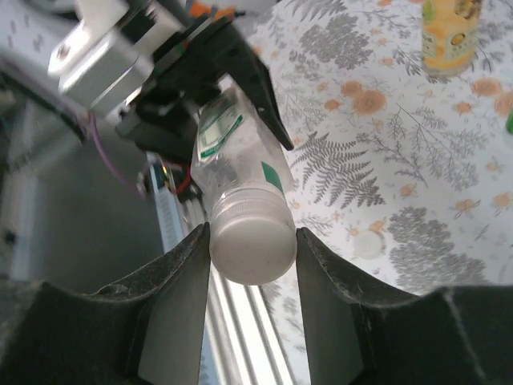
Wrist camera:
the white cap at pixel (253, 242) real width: 3.6 centimetres
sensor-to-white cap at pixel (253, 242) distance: 13.6 centimetres
